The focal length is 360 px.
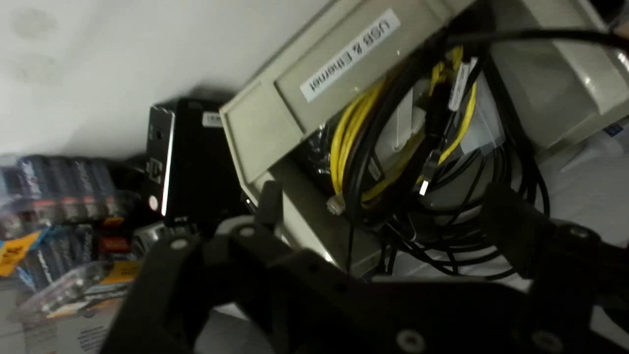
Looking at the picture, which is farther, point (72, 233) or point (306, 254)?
point (72, 233)

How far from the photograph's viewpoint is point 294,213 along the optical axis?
238 millimetres

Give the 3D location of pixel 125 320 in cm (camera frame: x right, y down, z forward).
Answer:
(-4.2, 3.2, 8.0)

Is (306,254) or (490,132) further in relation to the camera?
(490,132)

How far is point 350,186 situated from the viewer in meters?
0.25

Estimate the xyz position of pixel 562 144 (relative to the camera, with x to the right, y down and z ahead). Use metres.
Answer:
(0.220, -0.029, 0.321)

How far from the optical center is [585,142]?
354mm

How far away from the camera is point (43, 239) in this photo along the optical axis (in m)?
0.23

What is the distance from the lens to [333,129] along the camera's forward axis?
254 mm

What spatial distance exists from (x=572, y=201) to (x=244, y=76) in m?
0.36

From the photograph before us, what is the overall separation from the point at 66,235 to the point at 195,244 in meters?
0.17

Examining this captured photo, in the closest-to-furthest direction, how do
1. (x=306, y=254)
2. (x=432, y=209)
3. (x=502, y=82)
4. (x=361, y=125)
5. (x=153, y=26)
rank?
1. (x=306, y=254)
2. (x=153, y=26)
3. (x=361, y=125)
4. (x=502, y=82)
5. (x=432, y=209)

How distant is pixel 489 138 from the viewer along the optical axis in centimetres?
36.5

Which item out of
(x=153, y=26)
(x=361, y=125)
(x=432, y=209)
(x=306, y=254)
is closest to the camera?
(x=306, y=254)

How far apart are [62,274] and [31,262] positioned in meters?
0.02

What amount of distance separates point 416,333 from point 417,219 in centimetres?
32.2

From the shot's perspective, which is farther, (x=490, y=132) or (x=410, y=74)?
(x=490, y=132)

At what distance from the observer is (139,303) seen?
85 mm

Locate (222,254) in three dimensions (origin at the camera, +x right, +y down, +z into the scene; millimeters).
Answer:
(-29, 24, 112)

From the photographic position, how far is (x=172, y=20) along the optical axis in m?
0.20

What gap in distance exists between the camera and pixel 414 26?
0.641 feet

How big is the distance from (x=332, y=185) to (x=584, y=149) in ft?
0.87

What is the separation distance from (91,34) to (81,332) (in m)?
0.24
